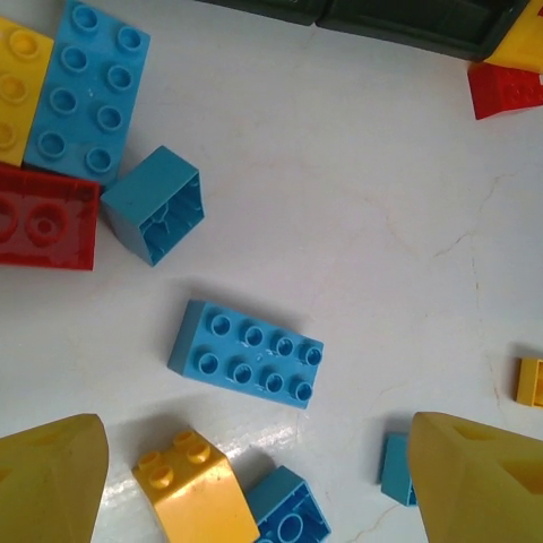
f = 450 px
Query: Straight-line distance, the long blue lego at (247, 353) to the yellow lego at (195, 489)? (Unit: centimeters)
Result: Somewhere around 5.5 centimetres.
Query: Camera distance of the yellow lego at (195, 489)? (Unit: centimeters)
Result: The depth is 16.2 centimetres.
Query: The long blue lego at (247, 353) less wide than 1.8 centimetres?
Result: no
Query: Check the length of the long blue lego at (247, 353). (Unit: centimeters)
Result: That's around 6.6 centimetres.
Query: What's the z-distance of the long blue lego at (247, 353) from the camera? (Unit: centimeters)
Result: The camera is 18.8 centimetres from the long blue lego at (247, 353).
